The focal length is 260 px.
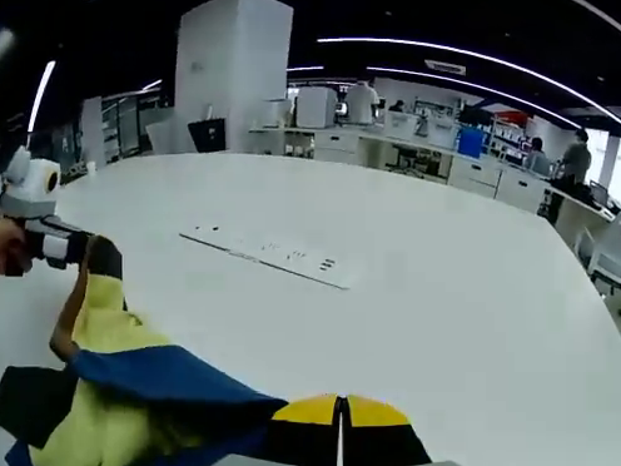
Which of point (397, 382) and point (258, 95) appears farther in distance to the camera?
point (258, 95)

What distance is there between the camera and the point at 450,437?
0.123 meters

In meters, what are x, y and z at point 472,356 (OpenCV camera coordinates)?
(0.148, 0.110, 0.189)

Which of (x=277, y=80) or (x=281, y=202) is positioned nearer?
(x=281, y=202)

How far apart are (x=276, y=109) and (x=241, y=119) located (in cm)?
49.3

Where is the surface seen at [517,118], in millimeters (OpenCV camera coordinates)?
(4383, -2791, 4098)

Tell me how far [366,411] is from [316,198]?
0.481 m

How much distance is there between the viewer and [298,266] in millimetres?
319

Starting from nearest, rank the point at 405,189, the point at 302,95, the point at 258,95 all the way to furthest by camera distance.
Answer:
1. the point at 405,189
2. the point at 302,95
3. the point at 258,95

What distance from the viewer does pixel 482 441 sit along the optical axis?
11.3 cm

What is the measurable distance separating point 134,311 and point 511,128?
600.0cm

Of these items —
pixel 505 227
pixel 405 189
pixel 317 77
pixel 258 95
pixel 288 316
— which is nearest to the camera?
pixel 288 316

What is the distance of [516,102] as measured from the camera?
400.3 centimetres

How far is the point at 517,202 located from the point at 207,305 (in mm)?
2167

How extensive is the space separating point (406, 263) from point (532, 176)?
2.288 meters

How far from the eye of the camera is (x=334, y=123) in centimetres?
264.9

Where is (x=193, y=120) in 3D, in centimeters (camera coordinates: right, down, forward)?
(-134.0, -130.9, 261.1)

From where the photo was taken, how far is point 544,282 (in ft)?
0.948

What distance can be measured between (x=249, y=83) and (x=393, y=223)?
2742 mm

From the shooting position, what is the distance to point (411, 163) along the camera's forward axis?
405.1 cm

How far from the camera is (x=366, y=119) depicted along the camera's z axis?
3849 mm

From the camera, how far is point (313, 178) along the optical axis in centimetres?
68.4

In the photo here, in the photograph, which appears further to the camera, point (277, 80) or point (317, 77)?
point (317, 77)
